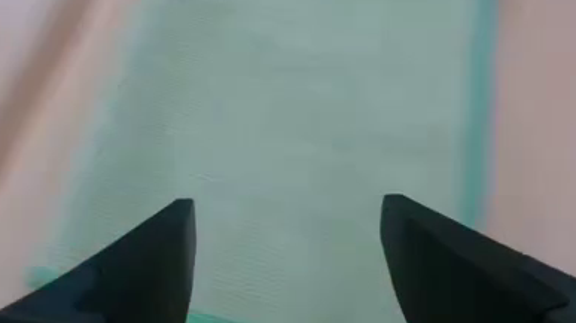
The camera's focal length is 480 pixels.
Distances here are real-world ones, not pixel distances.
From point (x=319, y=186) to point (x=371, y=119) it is 3.8 centimetres.
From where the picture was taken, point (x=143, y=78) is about 24.3 centimetres away.
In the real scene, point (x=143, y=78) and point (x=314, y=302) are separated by 13.9 centimetres, point to point.
